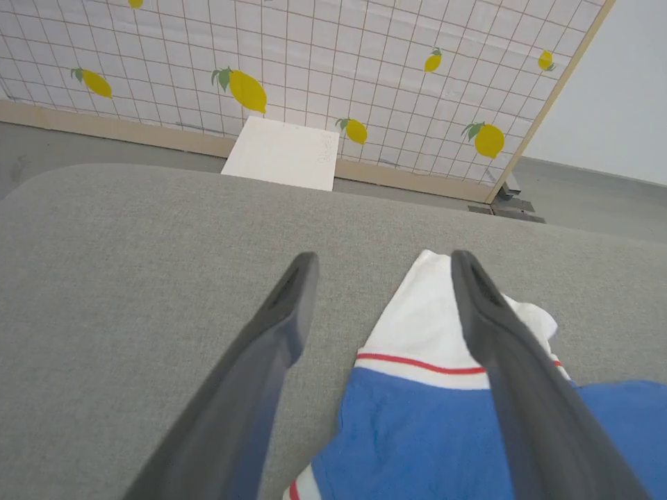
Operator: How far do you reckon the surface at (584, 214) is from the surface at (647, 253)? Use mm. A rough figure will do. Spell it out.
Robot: Six hundred fifty-three millimetres.
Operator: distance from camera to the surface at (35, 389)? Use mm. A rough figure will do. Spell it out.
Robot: Two hundred fifteen millimetres.
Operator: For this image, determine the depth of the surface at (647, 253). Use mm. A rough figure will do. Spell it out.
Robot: Three hundred sixty-one millimetres.
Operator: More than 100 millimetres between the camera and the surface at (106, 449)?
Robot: Yep.
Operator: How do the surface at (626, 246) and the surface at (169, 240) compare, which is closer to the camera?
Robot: The surface at (169, 240).
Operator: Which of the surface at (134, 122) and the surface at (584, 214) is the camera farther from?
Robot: The surface at (584, 214).
